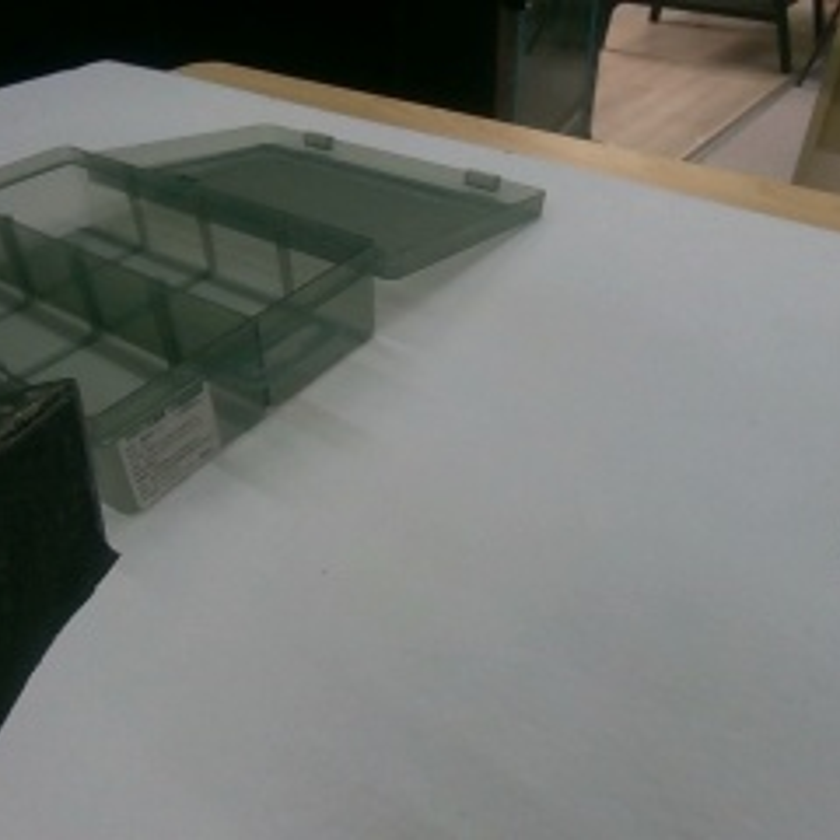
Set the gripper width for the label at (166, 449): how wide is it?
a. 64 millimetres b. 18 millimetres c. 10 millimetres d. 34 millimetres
d. 34 millimetres
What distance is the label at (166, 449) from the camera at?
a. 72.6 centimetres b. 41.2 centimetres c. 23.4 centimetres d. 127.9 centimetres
c. 23.4 centimetres
